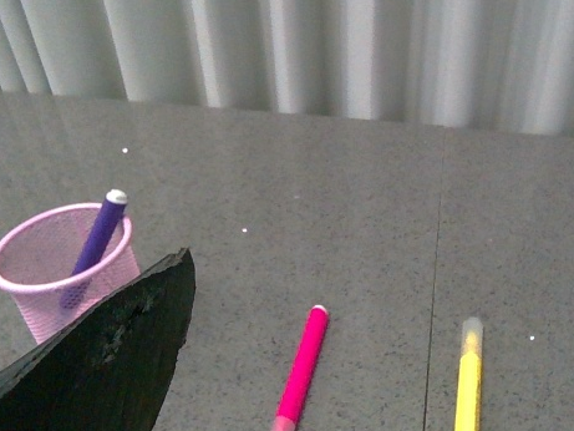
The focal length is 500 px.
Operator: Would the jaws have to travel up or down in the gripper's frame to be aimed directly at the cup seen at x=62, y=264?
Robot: down
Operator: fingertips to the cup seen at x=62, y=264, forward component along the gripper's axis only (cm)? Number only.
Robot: 21.2
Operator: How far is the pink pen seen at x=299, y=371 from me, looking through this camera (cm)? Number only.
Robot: 34.5
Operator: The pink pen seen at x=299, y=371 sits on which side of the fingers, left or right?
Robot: left
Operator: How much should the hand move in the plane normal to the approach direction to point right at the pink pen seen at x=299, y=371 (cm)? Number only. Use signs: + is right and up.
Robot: [-4.7, -22.8]
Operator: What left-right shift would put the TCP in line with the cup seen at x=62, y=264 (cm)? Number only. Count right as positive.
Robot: -23.3
